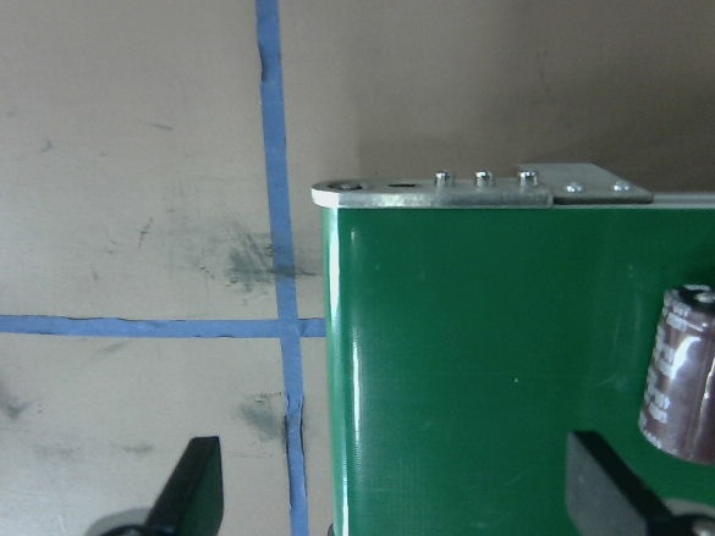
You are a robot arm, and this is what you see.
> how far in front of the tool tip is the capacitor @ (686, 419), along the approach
2.7 centimeters from the fingertips.
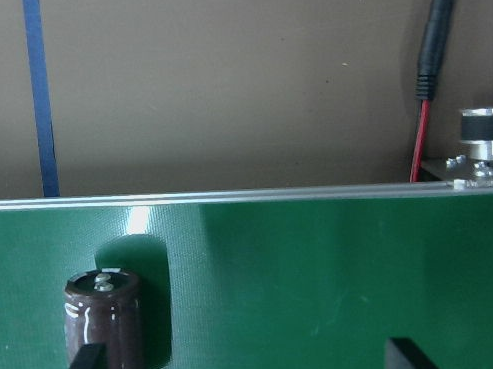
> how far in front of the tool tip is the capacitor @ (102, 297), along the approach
2.4 centimeters from the fingertips.
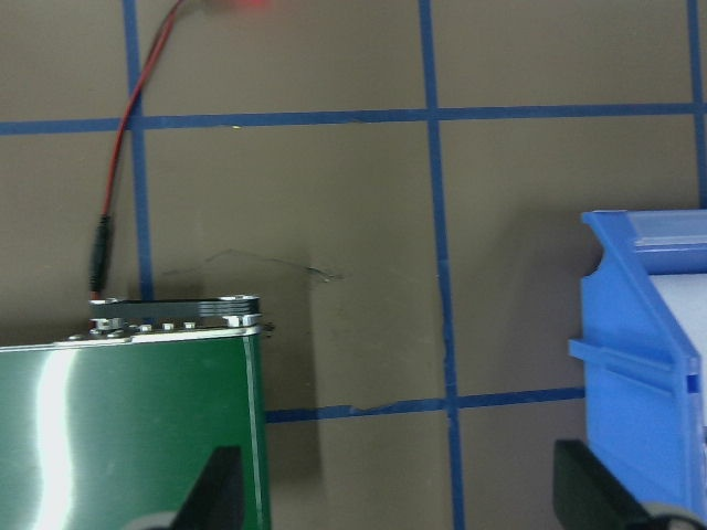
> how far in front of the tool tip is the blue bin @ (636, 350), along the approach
19.2 centimeters from the fingertips.
